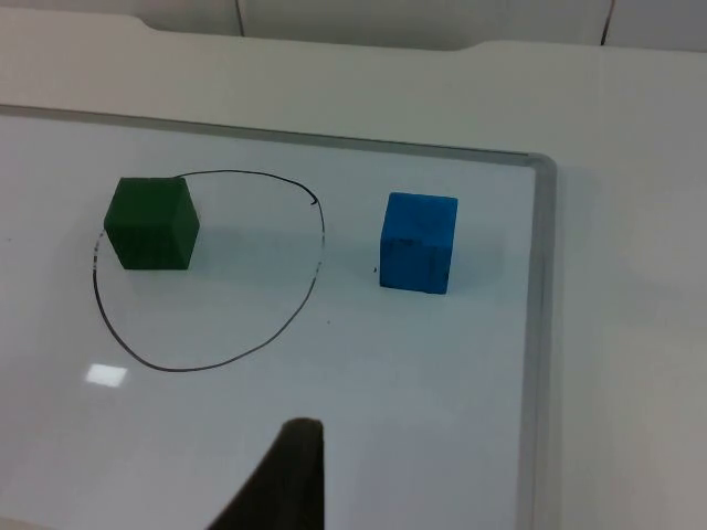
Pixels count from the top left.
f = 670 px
- longest side of the blue cube located at <418, 242>: 7 cm
- width (the blue cube located at <418, 242>): 5 cm
